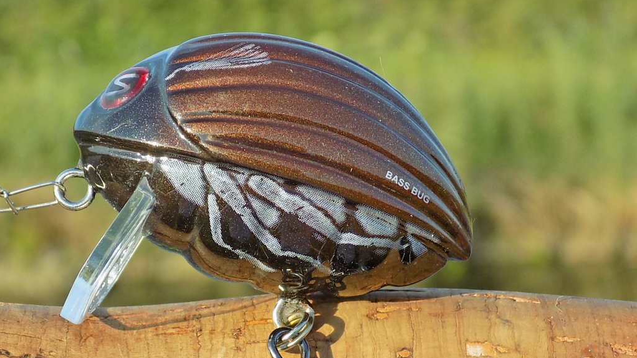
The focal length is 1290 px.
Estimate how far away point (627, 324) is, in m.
0.190
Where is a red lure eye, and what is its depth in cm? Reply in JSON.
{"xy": [124, 86], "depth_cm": 17.4}
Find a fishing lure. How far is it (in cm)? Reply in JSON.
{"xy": [273, 197], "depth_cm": 16.9}
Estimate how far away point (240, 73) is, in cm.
17.2
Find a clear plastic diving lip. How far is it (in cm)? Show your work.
Position in the image: (109, 256)
Endpoints: (70, 320), (149, 185)
Span in pixels = √((149 − 70)² + (320 − 185)²) = 156 px
Real span ≈ 2.1 cm
Depth = focal length × real span ÷ span in pixels = 1290 × 2.1 ÷ 156 = 17.4 cm
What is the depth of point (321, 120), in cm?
17.1
